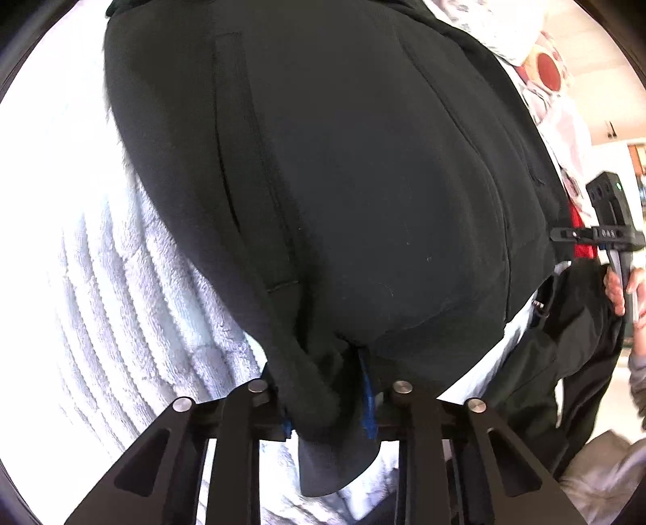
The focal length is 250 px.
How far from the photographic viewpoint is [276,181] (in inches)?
3.56

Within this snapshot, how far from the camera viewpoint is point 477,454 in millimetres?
41

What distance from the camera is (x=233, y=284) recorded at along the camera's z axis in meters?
0.079

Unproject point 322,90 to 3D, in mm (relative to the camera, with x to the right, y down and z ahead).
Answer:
(-1, -83, 91)

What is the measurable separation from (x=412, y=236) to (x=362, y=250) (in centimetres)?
2.9

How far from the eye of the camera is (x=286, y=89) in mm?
85

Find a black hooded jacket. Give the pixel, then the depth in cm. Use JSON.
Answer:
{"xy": [363, 182], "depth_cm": 10.3}

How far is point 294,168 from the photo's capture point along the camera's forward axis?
0.091 m

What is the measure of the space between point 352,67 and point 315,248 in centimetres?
10.0

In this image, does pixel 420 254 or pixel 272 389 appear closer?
pixel 272 389

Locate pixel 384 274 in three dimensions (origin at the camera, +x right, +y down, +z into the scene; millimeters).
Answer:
(27, 1, 109)

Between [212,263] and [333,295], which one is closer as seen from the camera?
[212,263]

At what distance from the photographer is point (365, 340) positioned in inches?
4.24

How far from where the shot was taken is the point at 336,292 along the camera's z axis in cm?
10.1

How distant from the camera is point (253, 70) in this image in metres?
0.079

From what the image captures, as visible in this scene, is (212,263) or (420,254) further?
(420,254)

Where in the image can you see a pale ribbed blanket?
[133,307]

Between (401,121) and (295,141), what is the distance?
0.061m

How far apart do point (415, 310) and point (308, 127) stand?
3.89 inches
